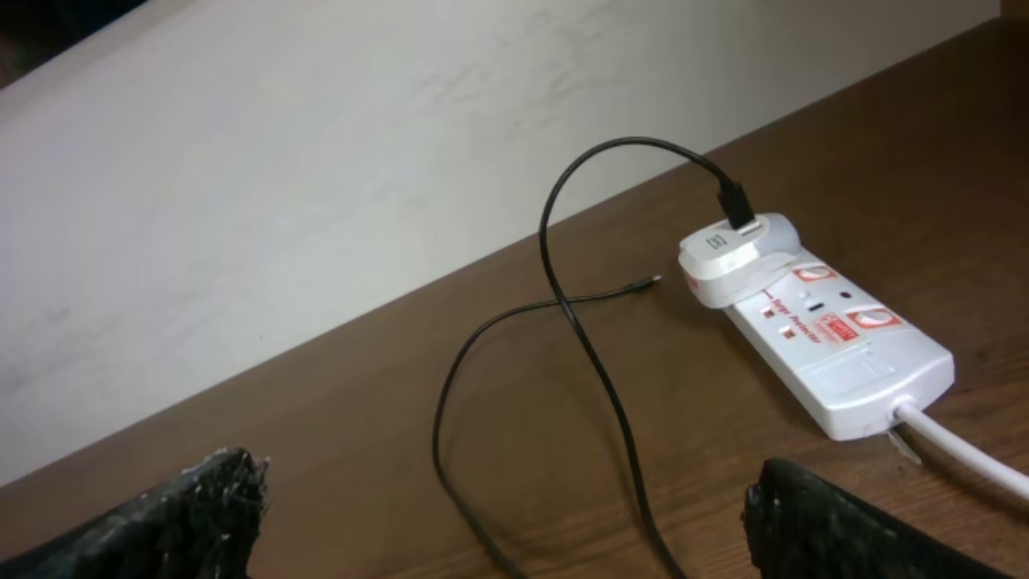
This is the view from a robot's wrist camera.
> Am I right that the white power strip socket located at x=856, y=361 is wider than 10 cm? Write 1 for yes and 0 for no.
0
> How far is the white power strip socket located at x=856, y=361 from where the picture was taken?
0.258 m
